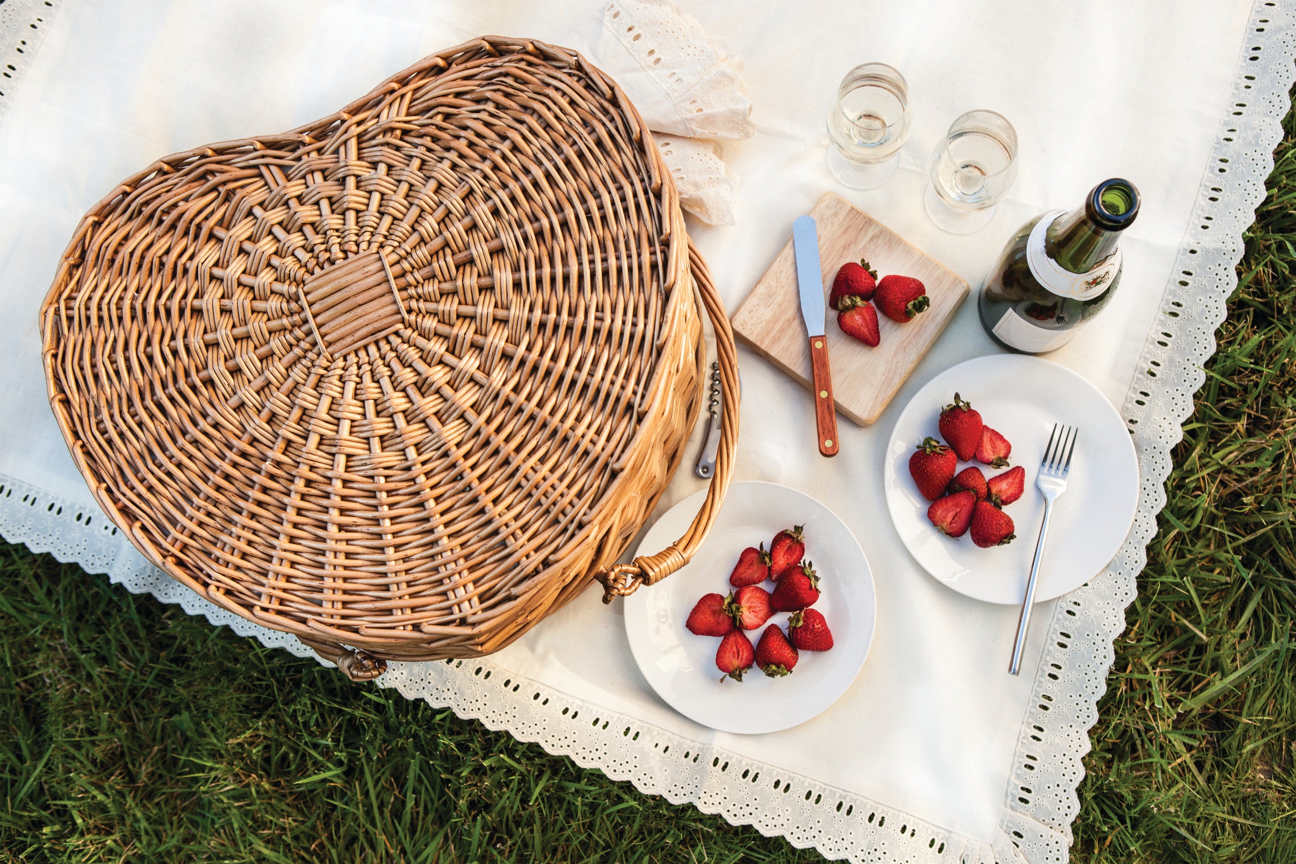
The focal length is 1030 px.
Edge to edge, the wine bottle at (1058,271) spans 8.4 centimeters.
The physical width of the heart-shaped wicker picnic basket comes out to 43.5 centimeters.
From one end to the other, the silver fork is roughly 20.0 centimeters.
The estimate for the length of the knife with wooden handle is 19.6 centimeters.
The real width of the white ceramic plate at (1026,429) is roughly 20.1 centimeters.
